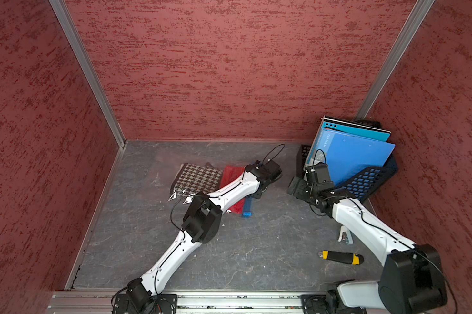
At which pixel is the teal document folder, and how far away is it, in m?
(328, 124), 0.876 m
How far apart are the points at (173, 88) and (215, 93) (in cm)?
18.3
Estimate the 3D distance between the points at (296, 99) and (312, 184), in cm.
50.5
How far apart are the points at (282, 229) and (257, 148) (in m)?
0.451
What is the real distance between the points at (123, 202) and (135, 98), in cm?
46.7
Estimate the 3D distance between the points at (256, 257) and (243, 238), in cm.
8.3
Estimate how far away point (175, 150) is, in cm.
119.4
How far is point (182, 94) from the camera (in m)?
1.040
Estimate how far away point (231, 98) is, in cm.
104.9
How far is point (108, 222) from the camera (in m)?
0.943
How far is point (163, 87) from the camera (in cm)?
101.0
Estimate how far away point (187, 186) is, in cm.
99.7
